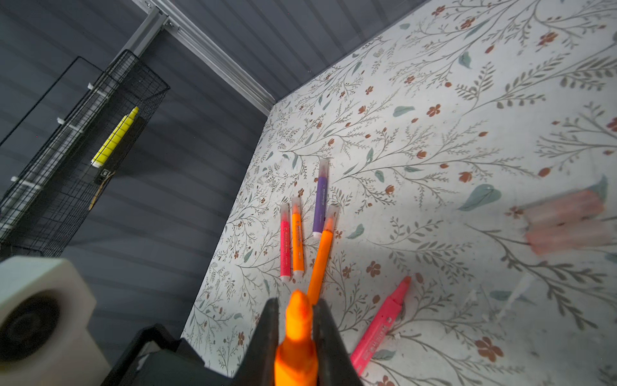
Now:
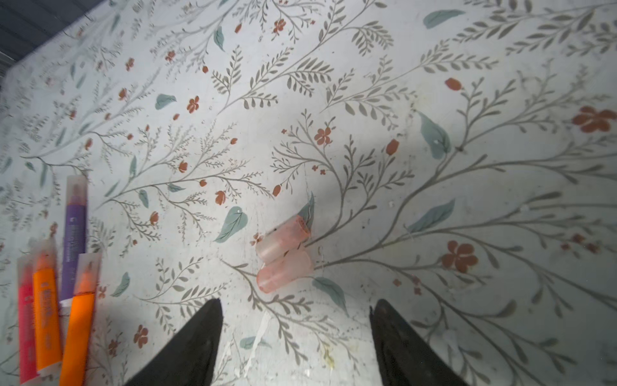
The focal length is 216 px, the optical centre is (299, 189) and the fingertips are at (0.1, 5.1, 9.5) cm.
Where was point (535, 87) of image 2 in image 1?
out of view
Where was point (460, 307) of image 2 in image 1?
out of view
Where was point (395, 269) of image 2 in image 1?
out of view
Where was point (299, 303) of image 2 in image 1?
[583, 273]
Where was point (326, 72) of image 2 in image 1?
out of view
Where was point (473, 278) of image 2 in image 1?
out of view
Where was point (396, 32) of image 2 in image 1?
out of view
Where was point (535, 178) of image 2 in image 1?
out of view
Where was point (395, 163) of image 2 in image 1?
out of view
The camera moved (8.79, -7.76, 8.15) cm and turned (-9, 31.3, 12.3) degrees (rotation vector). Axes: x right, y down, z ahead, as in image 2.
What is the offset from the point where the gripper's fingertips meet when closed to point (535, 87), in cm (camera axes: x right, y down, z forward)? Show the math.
In image 1: out of view, so can't triangulate
Depth by eye ≈ 11.8 cm
Right of the camera ≈ 13.0 cm
Down from the camera ≈ -5.2 cm
From the fingertips = (right, down, depth) − fingertips = (13.0, -5.2, 11.8) − (0.1, 5.1, 9.5) = (12.9, -10.3, 2.3) cm
Between the fingers? no
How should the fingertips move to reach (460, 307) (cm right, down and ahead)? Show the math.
In image 1: out of view, so can't triangulate
Depth by eye ≈ 11.1 cm
Right of the camera ≈ 8.4 cm
Down from the camera ≈ 5.7 cm
From the fingertips = (right, down, depth) − fingertips = (8.4, 5.7, 11.1) − (0.1, 5.1, 9.5) = (8.3, 0.6, 1.6) cm
Between the fingers? no
